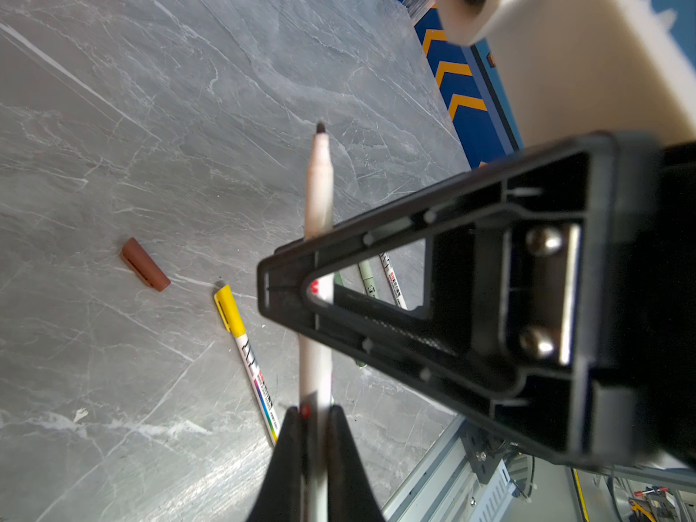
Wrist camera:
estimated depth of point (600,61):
8 centimeters
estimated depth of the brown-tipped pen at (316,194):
8 centimeters
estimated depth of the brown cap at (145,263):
20 centimeters
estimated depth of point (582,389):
7 centimeters
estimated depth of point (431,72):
66 centimeters
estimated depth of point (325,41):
44 centimeters
